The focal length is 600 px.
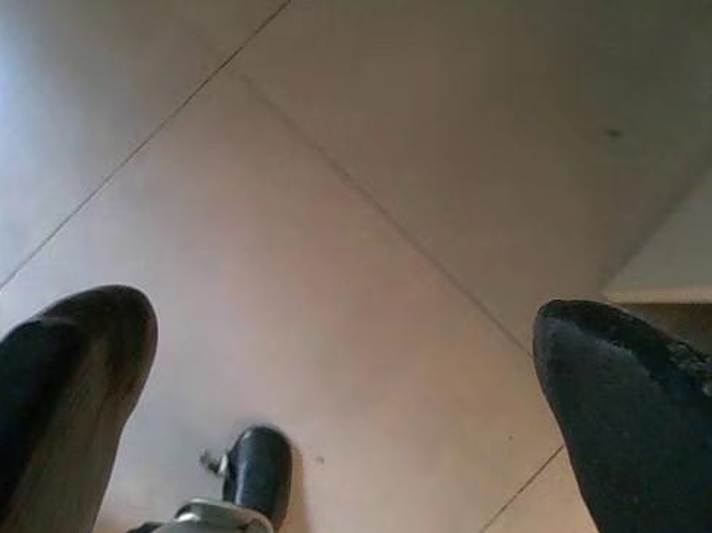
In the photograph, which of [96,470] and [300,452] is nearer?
[96,470]

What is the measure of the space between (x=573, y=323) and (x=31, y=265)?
708 millimetres

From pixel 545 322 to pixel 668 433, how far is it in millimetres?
32

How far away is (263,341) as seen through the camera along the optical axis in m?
0.663

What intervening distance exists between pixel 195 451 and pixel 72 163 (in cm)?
36.4

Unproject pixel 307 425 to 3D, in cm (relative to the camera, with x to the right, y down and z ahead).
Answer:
(-5.5, 17.6, 66.1)

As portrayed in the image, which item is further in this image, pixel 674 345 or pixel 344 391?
pixel 344 391

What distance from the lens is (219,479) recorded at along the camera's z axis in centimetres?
65.1

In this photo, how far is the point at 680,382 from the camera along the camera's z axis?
0.228 ft

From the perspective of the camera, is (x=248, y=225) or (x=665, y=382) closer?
(x=665, y=382)

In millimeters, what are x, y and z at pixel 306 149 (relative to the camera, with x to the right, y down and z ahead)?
(-58, -135, 681)

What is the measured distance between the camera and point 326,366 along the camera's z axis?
66.5 centimetres

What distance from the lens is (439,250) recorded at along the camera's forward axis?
0.682 metres

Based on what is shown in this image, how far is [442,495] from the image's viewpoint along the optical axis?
66.1 cm

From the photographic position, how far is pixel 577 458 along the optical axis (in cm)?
9.1

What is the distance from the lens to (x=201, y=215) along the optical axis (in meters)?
0.674

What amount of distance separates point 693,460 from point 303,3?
2.354ft

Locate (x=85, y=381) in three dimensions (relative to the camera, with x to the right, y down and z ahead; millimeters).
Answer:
(-33, 14, 70)

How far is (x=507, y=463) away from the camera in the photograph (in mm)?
662

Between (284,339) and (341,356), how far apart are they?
6.6 centimetres

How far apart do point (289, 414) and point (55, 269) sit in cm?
31.9
